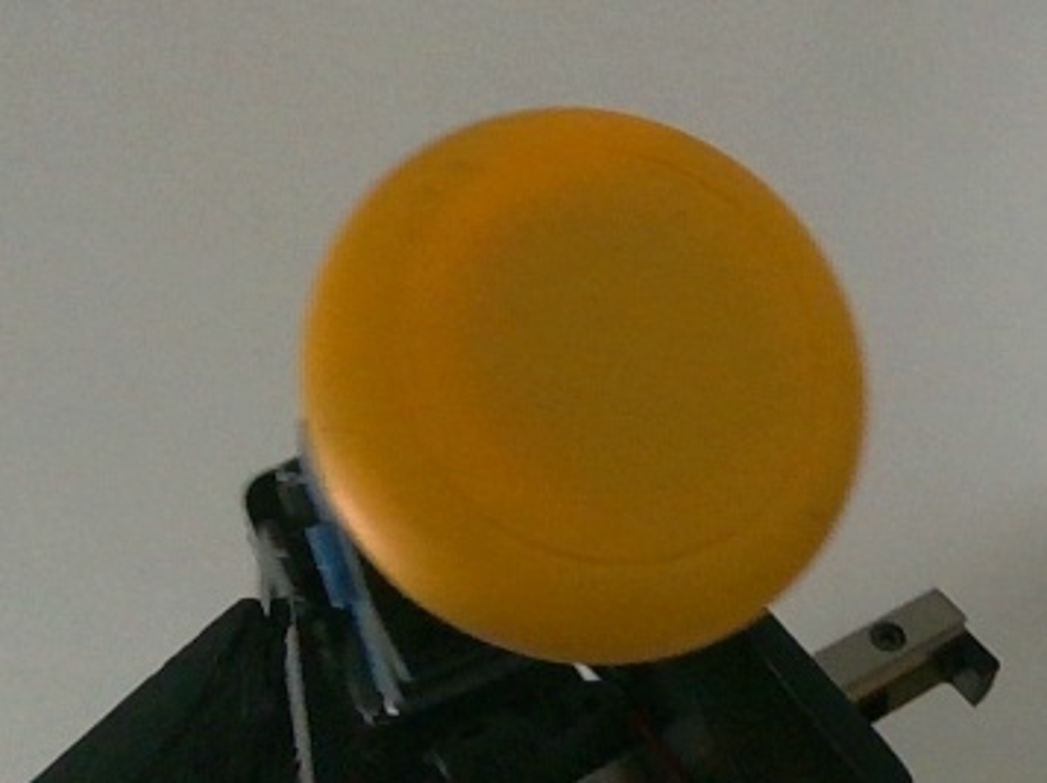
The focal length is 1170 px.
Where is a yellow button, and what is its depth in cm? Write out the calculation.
Location: (582, 365)
Endpoints: (327, 258), (836, 512)
Span in pixels = sqrt((836 - 327)^2 + (512 - 258)^2) = 569 px
Physical span ≈ 3.8 cm
Depth = focal length * physical span / span in pixels = 1170 * 3.8 / 569 = 7.8 cm
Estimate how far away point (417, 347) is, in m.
0.075
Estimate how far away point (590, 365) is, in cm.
7.7
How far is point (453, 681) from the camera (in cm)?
14.7
